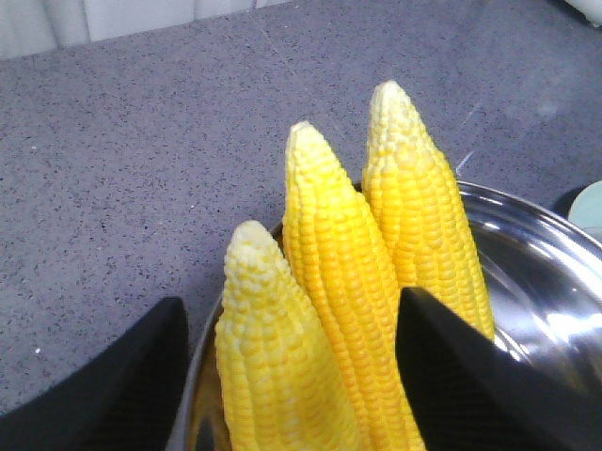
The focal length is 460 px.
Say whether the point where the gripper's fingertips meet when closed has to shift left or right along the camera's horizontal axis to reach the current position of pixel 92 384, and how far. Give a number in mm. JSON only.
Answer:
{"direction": "left", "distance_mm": 33}

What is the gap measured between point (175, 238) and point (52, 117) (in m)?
0.15

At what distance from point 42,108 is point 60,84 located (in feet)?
0.10

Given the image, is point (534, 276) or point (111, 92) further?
point (111, 92)

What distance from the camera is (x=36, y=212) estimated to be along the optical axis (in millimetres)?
339

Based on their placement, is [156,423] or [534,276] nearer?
[156,423]

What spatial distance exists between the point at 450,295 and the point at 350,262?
54 mm

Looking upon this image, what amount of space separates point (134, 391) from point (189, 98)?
1.233 feet

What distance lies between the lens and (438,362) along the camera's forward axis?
9.3cm

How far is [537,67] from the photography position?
560 millimetres

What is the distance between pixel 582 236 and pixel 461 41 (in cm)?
38.5

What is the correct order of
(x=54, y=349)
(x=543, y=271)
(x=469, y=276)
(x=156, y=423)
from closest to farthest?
(x=156, y=423) → (x=469, y=276) → (x=543, y=271) → (x=54, y=349)

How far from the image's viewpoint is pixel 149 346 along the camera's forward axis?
0.294 feet

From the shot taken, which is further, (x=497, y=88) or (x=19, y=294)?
(x=497, y=88)

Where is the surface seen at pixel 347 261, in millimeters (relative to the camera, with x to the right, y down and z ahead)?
(23, 22, 184)

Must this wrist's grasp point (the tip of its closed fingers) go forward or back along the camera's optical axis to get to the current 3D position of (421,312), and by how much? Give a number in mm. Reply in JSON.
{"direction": "back", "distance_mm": 19}

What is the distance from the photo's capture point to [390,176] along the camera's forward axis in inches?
7.83

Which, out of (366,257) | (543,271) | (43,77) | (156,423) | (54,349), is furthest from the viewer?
(43,77)

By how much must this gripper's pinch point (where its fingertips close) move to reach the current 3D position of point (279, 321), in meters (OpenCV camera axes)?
(-0.003, 0.008, 0.031)

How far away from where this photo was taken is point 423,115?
0.48 m

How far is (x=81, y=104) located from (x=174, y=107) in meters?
0.08

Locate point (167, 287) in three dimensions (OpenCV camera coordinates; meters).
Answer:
(-0.085, 0.058, 0.328)

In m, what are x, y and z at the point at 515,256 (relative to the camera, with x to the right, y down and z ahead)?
(0.125, 0.028, 0.258)

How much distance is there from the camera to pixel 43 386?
0.28 metres

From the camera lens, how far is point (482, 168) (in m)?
0.45

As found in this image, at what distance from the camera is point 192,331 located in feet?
1.03

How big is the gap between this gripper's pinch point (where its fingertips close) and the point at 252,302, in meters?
0.03
